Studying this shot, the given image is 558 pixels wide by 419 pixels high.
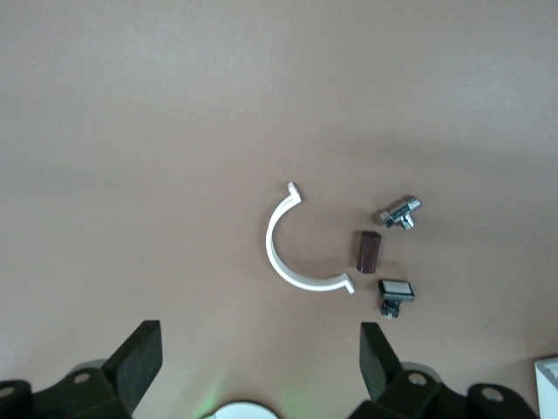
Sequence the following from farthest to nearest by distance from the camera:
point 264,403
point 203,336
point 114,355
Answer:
point 264,403 > point 203,336 > point 114,355

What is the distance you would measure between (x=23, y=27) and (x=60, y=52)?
53 mm

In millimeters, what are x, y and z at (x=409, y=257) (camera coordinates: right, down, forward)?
(203, 71, 535)

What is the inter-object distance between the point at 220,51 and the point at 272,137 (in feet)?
0.437

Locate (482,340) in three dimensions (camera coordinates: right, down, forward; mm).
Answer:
(346, 218, 578)

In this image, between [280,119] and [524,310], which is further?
[524,310]

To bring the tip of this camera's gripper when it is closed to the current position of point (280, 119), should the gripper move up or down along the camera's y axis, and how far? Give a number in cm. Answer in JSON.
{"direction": "up", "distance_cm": 19.5}

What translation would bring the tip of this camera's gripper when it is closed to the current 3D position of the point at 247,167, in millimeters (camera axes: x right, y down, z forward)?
(-41, -131, 339)

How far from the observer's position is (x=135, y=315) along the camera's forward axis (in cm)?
60.4

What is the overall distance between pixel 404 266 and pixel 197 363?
415 mm

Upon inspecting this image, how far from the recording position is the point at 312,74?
1.497 ft

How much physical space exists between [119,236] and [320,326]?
37.1 centimetres

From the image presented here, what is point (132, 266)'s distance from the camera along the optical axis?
57.1 centimetres

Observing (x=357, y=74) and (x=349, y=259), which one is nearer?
(x=357, y=74)

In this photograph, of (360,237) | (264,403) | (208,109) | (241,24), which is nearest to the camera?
(241,24)

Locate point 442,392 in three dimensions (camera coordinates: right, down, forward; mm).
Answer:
(49, 55, 102)

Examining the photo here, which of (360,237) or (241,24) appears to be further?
(360,237)

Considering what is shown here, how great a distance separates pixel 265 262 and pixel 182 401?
14.05 inches

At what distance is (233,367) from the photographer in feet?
2.065

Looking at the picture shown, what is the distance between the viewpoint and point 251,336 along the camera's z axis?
1.978 ft

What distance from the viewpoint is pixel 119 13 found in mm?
445

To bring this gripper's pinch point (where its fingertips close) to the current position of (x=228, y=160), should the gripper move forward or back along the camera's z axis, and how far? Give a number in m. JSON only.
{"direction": "forward", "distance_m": 0.337}

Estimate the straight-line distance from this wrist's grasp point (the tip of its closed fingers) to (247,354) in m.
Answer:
0.497

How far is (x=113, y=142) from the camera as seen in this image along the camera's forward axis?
0.503 m

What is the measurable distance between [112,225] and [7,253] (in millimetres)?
204

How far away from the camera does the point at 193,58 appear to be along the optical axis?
458 mm

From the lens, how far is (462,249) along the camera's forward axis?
1.722 feet
